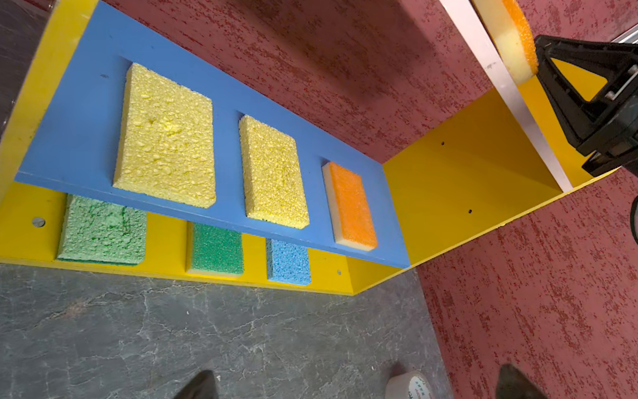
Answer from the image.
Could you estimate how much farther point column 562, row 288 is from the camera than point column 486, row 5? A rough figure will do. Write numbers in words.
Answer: four hundred sixty-nine millimetres
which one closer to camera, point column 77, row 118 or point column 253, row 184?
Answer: point column 77, row 118
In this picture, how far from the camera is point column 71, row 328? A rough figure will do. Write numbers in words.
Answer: three hundred forty-six millimetres
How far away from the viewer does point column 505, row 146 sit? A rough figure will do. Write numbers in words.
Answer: four hundred eighty-two millimetres
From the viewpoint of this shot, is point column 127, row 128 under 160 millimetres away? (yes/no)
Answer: no
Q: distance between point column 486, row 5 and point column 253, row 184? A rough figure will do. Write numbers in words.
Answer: two hundred fifty-seven millimetres
